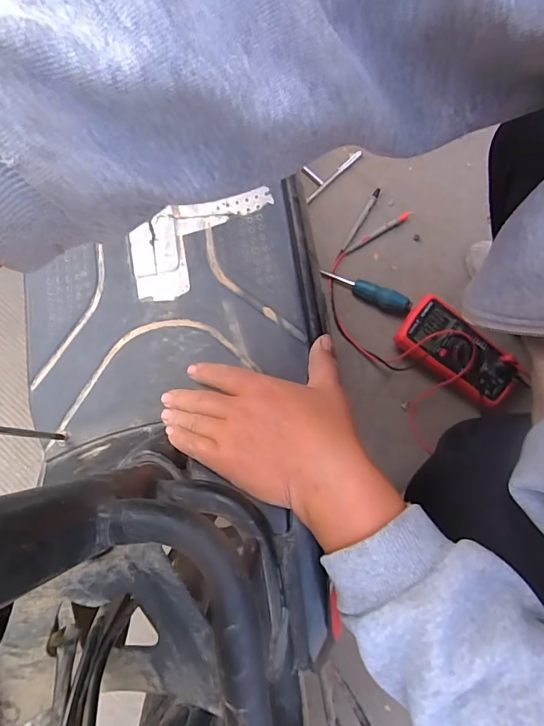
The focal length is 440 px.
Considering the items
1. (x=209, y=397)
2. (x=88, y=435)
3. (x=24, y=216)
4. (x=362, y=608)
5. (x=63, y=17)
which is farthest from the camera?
(x=88, y=435)

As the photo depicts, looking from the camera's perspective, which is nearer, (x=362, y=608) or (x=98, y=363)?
(x=362, y=608)

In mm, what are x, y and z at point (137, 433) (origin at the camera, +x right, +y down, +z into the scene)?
(-111, 58, 363)

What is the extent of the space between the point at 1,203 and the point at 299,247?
0.903 ft

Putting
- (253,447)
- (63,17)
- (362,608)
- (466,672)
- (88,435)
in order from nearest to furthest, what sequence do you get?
(63,17) < (466,672) < (362,608) < (253,447) < (88,435)

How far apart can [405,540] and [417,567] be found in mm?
15

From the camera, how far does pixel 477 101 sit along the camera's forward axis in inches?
7.95

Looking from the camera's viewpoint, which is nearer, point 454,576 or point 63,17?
point 63,17

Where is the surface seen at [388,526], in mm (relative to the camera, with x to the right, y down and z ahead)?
(68, 95, 256)

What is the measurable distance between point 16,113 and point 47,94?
1.2cm

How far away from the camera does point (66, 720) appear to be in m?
0.200

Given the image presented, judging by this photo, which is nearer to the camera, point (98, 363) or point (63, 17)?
point (63, 17)

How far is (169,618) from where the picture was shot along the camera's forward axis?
0.754ft

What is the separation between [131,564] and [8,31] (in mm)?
228

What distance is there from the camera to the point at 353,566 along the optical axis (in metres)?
0.258

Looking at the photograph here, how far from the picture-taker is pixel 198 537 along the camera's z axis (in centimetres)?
21.1

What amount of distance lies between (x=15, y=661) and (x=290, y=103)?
0.303m

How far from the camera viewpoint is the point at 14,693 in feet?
0.776

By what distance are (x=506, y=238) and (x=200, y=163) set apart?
0.580ft

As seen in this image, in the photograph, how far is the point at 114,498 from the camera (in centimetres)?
23.1

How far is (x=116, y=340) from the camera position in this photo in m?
0.398

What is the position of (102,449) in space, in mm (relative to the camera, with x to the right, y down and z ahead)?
(-140, 71, 364)

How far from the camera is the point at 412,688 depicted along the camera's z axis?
0.237 metres
